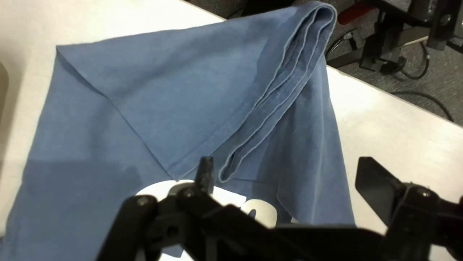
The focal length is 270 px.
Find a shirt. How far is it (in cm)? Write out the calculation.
Location: (156, 90)
Endpoints: (28, 155), (334, 112)
Size in the image = sqrt((334 - 28)^2 + (155 - 112)^2) = 309 px
Real size: about 34.8 cm
Distance = focal length * real size / size in the image = 270 * 34.8 / 309 = 30.4 cm
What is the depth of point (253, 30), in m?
0.290
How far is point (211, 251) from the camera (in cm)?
9.8
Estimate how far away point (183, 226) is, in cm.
11.5
